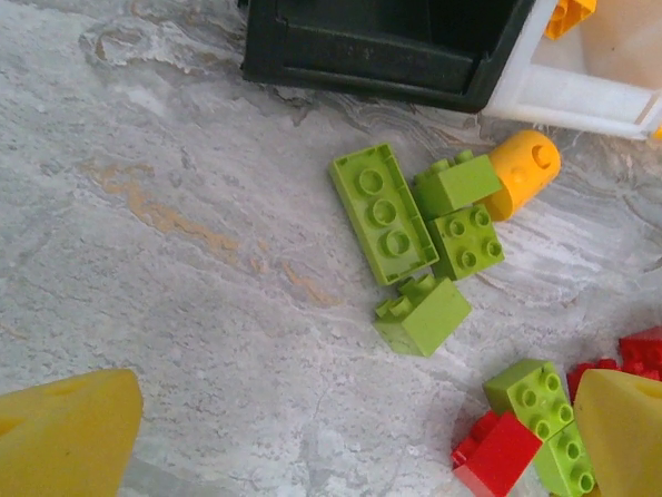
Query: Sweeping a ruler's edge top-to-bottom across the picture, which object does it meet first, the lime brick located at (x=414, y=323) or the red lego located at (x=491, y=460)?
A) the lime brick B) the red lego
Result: A) the lime brick
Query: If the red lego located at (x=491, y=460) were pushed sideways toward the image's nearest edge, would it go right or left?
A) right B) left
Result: A) right
